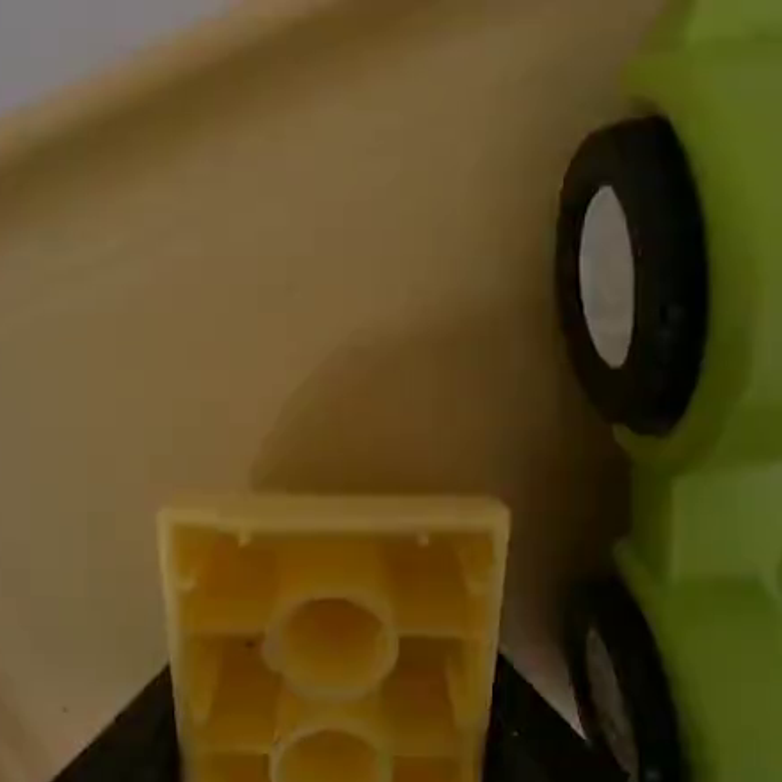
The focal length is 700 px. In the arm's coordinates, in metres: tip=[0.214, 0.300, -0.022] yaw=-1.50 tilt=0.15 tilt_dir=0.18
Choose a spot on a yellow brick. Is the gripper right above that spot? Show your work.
Yellow brick: at (333, 683)
Going straight down, the gripper lands at: (333, 685)
Offset right in the image ≈ 0.000 m
Offset up in the image ≈ 0.017 m
Image right, in the arm's axes = (cos(yaw), sin(yaw)) = (cos(-1.50), sin(-1.50)) = (0.071, -0.997)
Image up, in the arm's axes = (-sin(yaw), cos(yaw)) = (0.997, 0.071)
Move = offset right × image right + offset up × image up = 0.000 × (0.071, -0.997) + 0.017 × (0.997, 0.071) = (0.017, 0.001) m
New position = tip + move = (0.214, 0.300) + (0.017, 0.001) = (0.231, 0.301) m
Length of the move = √(0.017² + 0.001²) = 0.017 m
Lined up (within 0.02 m)? 0.017 < 0.02, so yes
